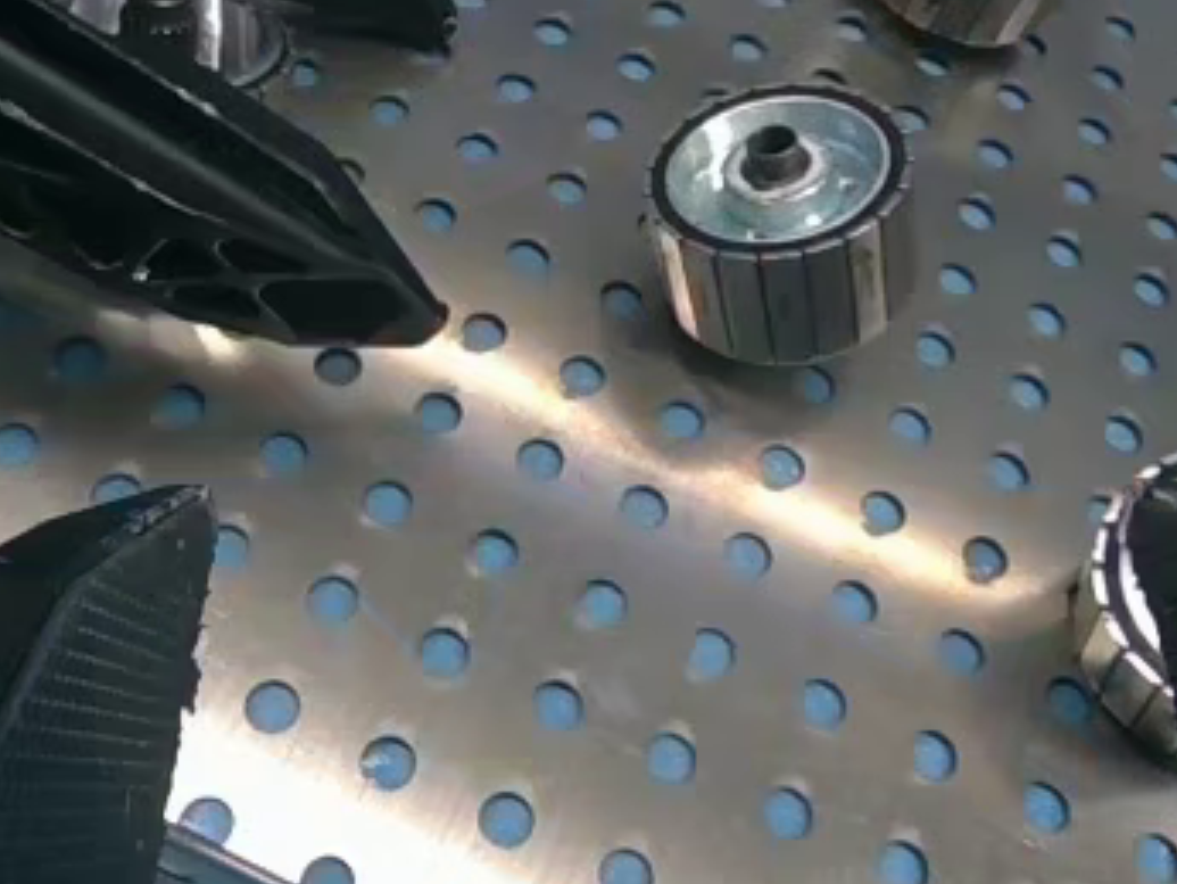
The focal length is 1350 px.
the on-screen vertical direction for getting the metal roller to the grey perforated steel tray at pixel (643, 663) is down
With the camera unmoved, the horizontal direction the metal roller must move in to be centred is left.
